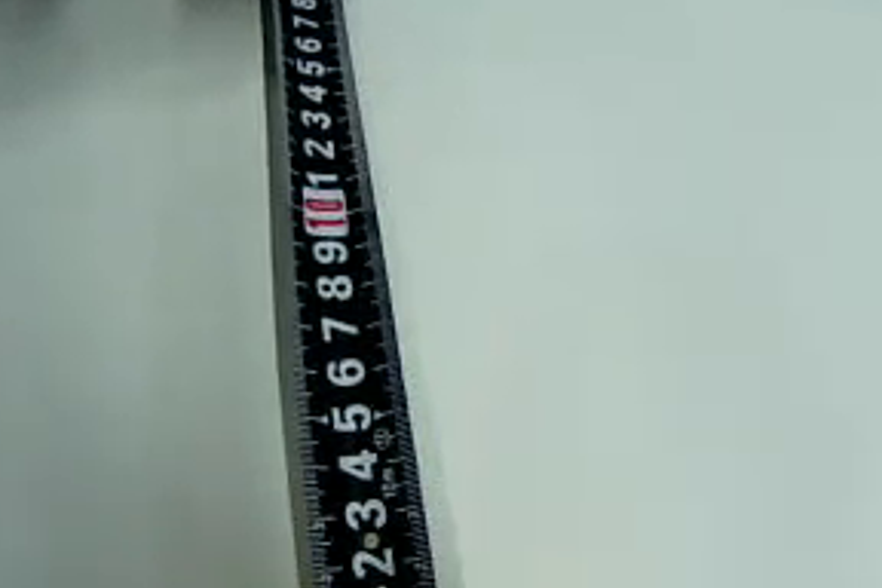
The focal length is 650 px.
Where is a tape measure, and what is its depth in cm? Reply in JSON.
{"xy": [359, 491], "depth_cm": 12.2}
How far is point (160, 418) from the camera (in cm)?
14.4
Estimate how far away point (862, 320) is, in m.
0.149
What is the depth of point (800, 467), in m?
0.135
